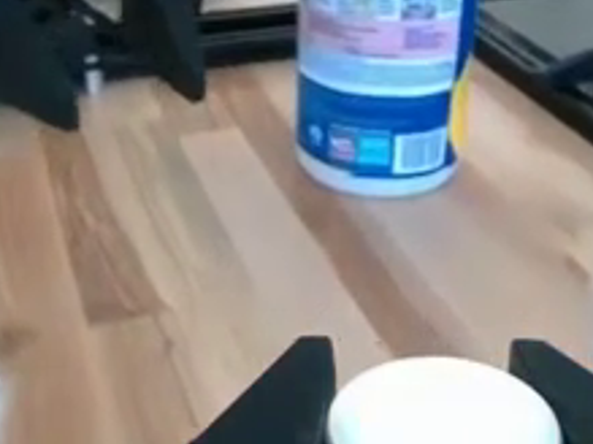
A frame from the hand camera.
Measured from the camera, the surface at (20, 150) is 588 millimeters away.
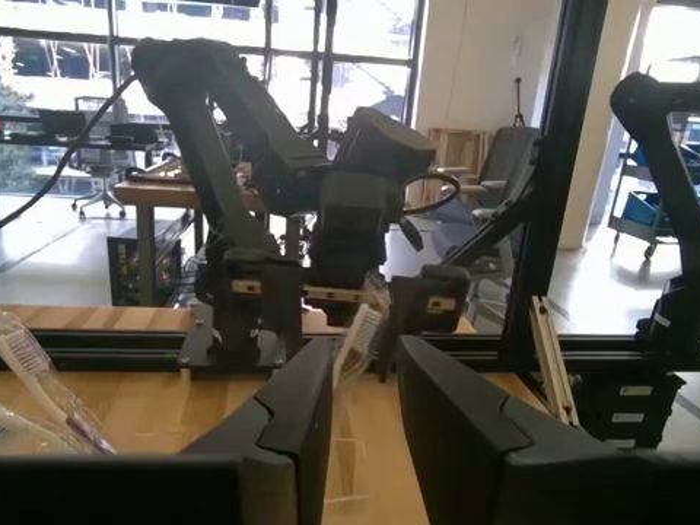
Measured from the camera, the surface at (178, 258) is 2487 millimeters away.
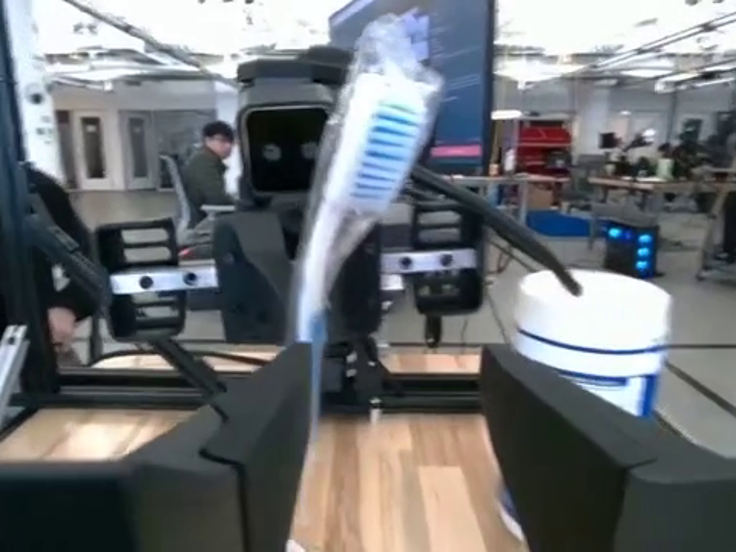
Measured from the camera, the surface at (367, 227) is 122 millimeters away.
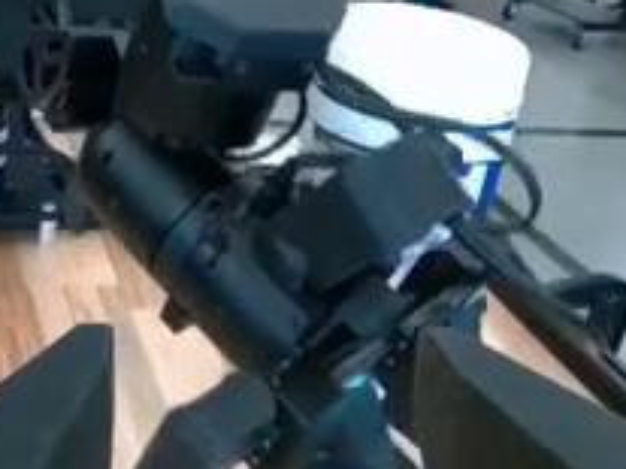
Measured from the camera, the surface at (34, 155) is 680 millimeters away.
